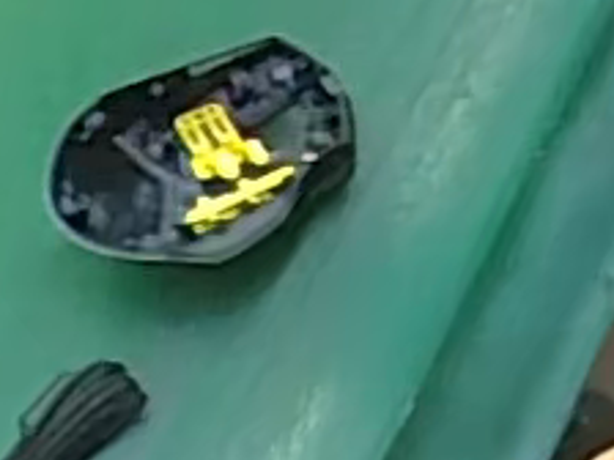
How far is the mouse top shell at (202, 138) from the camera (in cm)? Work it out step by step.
Endpoints: (49, 210), (353, 108)
Real span ≈ 12.0 cm
Span in pixels = sqrt((353 - 49)^2 + (210 - 108)^2) = 321 px
Focal length ≈ 1550 px
Depth = focal length * real span / span in pixels = 1550 * 12.0 / 321 = 57.9 cm
